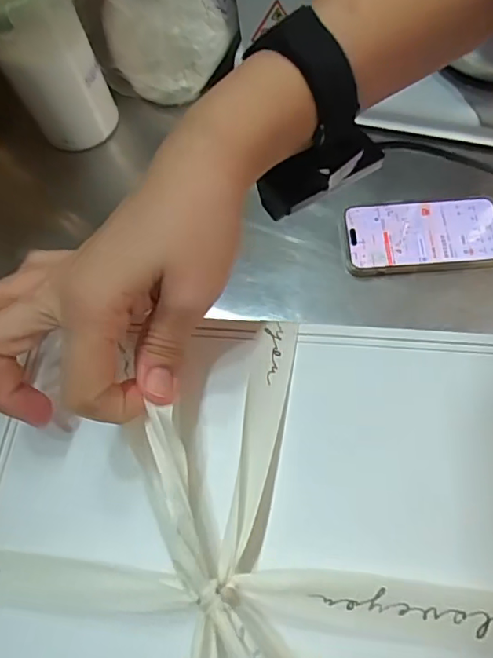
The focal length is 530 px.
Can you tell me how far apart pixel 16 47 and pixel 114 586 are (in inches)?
18.24

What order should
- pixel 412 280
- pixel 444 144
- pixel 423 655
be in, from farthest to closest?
pixel 444 144
pixel 412 280
pixel 423 655

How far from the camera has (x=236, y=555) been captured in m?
0.218

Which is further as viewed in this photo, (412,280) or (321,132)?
(412,280)

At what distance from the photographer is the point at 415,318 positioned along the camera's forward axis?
1.713 feet

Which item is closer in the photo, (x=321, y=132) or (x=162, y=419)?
(x=162, y=419)

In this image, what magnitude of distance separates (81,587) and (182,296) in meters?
0.122

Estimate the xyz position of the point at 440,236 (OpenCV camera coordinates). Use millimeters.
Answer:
(199, -95, 530)

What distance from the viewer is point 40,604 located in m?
0.230

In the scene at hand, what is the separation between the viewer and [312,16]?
0.727 feet

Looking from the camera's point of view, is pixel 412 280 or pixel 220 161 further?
pixel 412 280

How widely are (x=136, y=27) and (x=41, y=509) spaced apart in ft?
1.654

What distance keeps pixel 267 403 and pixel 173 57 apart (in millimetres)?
472

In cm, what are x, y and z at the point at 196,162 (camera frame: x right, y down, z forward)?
(-2.0, -6.7, 21.1)

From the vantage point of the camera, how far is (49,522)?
0.247 metres

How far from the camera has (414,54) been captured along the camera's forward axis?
24.9 cm

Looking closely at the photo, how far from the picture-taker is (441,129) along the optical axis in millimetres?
567

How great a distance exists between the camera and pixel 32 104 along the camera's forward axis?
0.564 meters

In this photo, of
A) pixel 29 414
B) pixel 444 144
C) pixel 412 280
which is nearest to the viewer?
pixel 29 414

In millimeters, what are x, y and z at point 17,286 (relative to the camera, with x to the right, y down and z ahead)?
(-97, -19, 236)

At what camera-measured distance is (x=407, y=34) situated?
0.238 meters

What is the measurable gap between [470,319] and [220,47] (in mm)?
403

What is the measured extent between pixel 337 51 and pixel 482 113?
1.295ft
